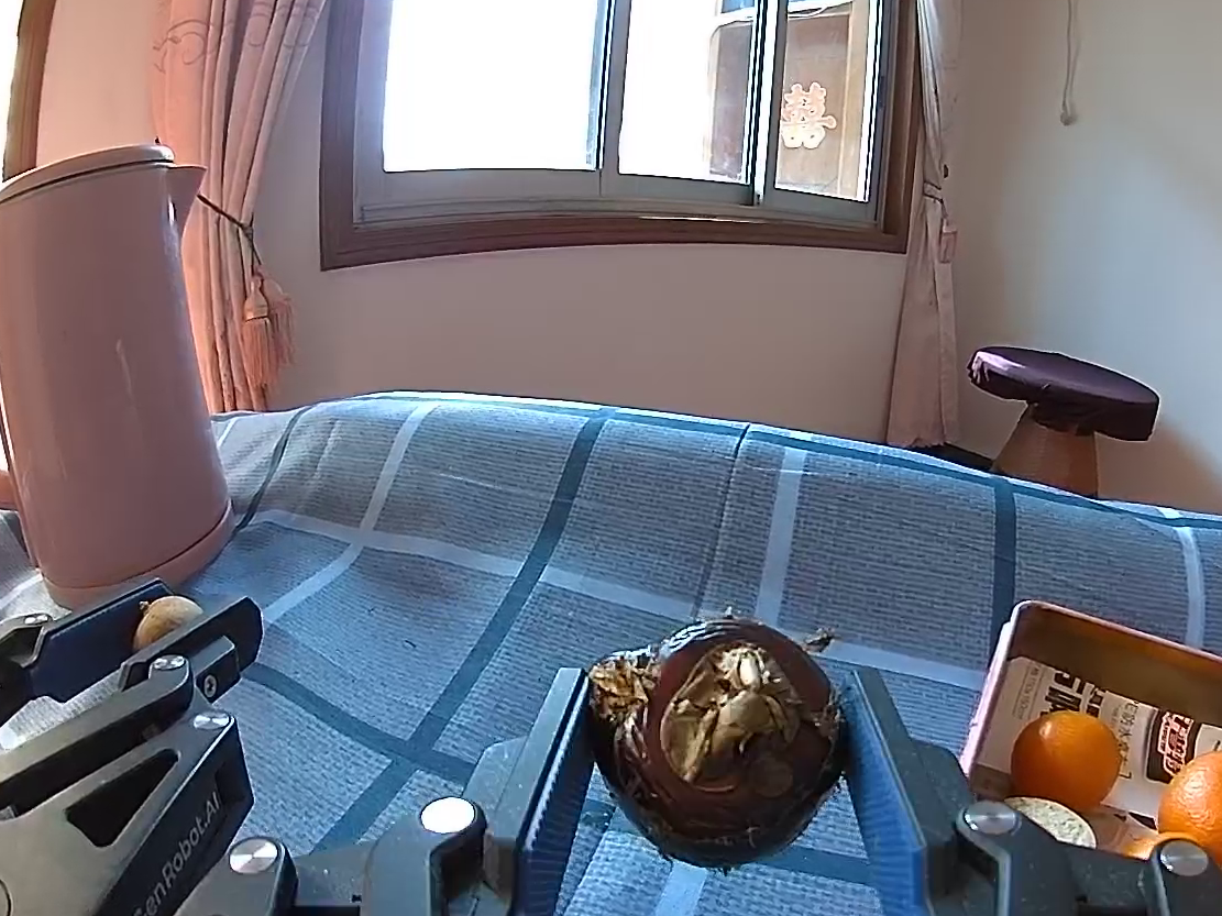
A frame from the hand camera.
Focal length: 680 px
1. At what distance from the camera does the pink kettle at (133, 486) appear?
0.250 m.
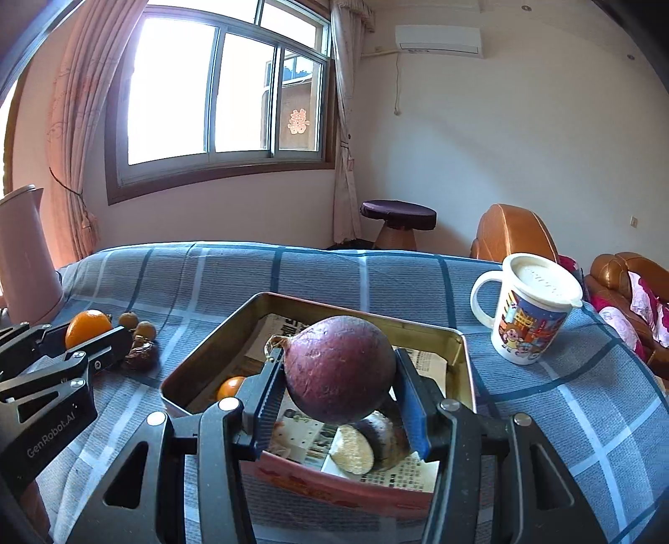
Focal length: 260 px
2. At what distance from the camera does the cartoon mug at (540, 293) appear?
0.181 m.
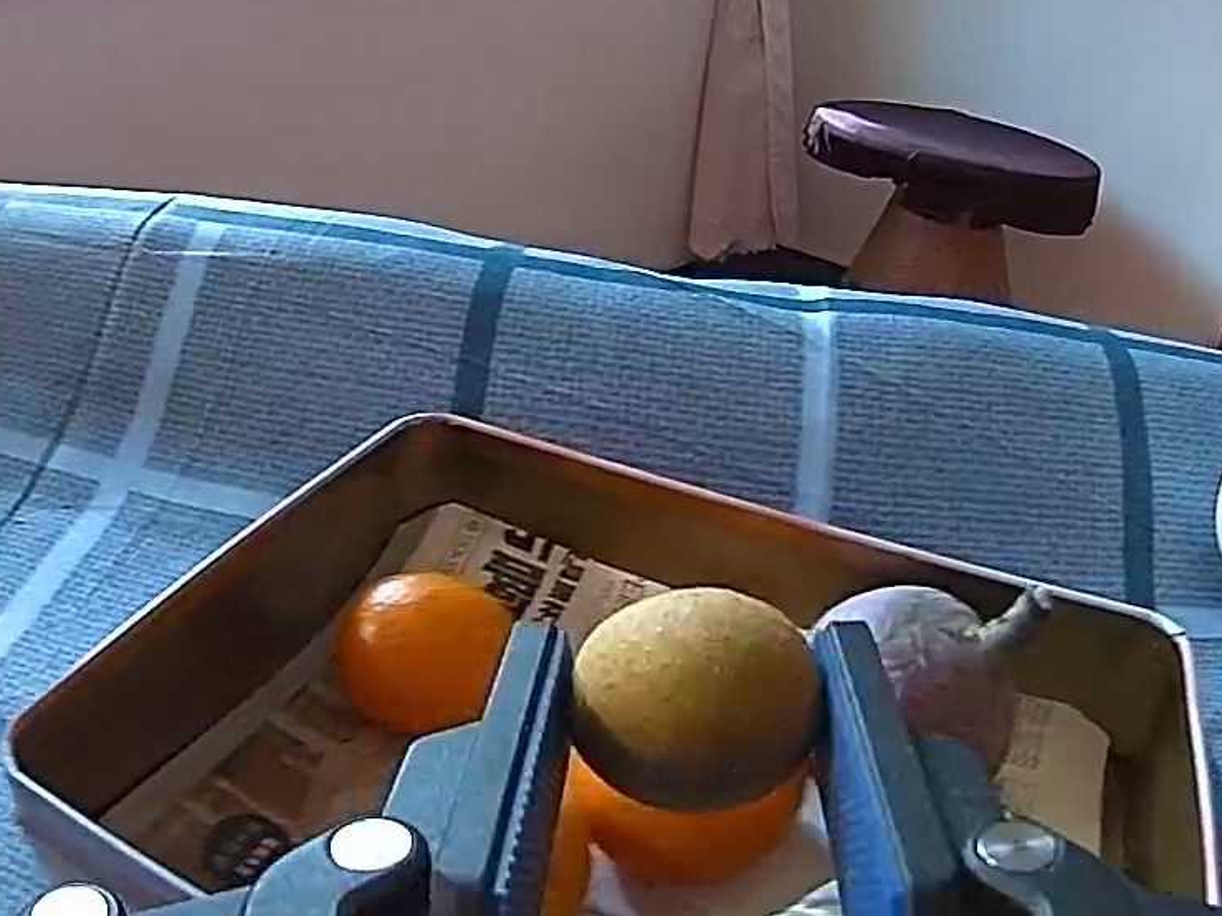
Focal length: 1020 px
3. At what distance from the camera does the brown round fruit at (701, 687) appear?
0.104 m.
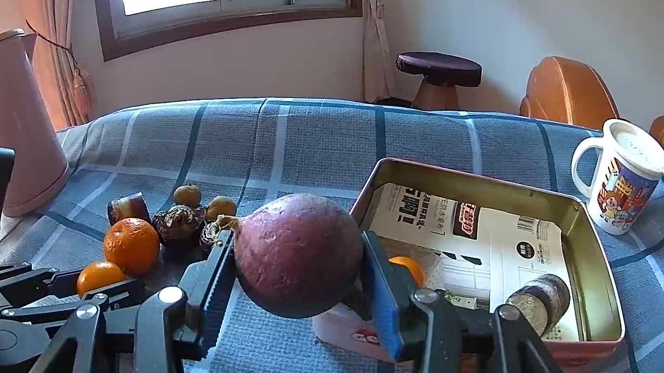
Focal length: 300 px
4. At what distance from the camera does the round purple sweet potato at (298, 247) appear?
0.091 m.
